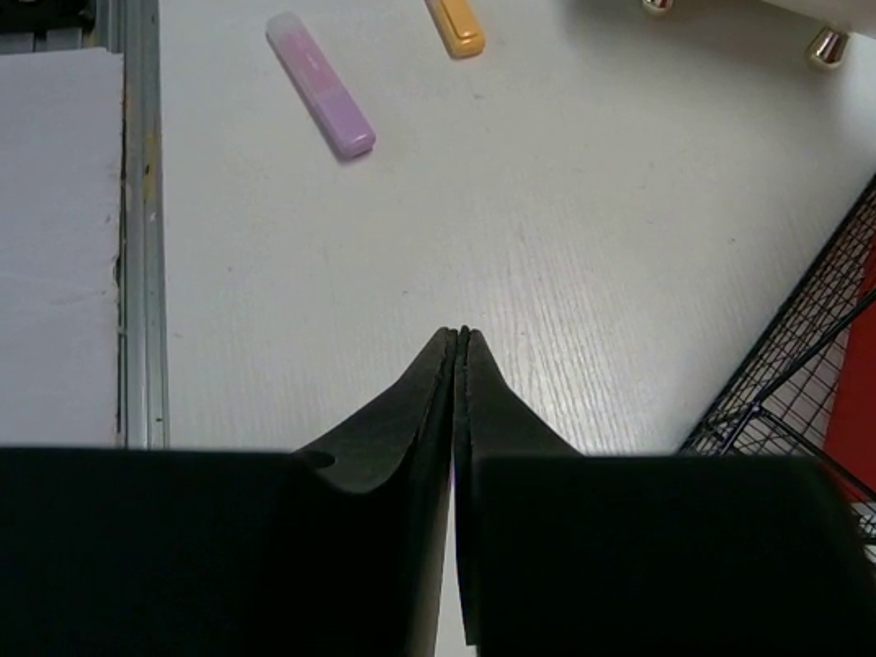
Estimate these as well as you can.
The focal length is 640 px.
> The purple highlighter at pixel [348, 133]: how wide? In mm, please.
26 mm
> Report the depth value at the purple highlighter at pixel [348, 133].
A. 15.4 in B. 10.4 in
A.
